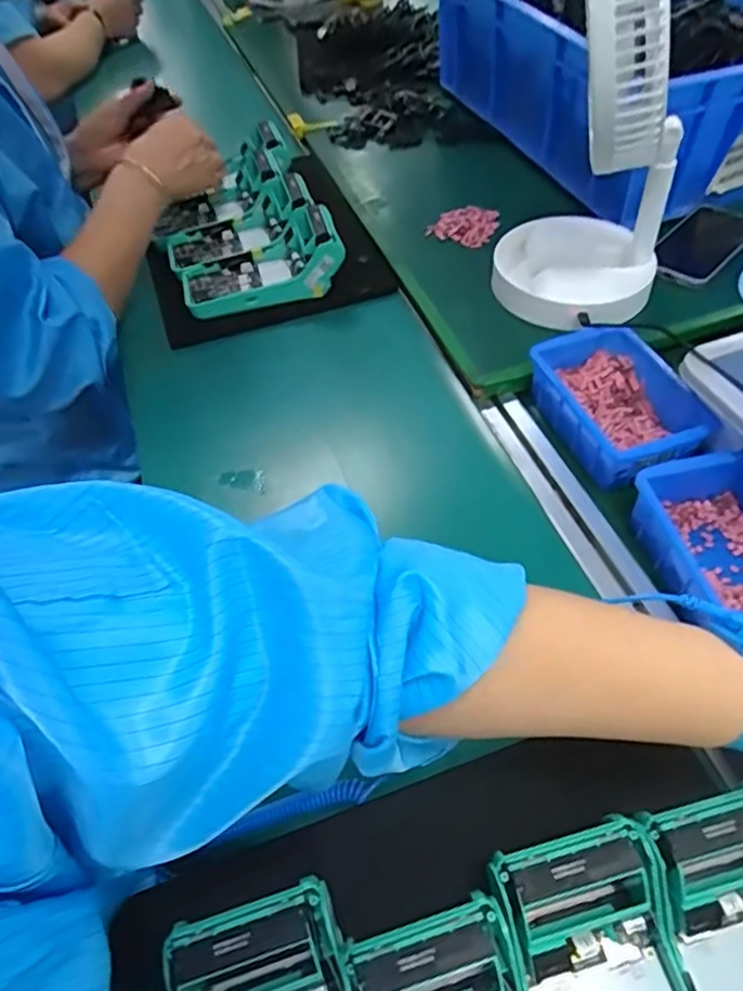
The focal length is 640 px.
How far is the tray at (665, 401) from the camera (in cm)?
55.7
